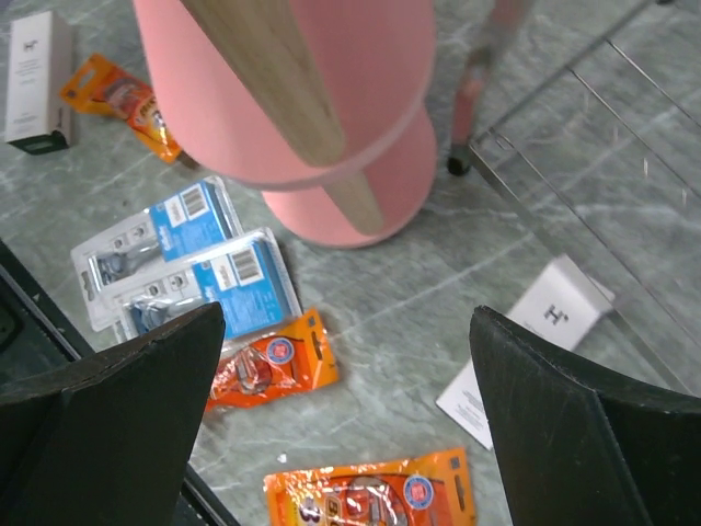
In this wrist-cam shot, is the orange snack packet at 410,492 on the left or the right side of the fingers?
right
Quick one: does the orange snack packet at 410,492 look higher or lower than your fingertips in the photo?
lower
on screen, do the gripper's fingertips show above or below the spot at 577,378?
above
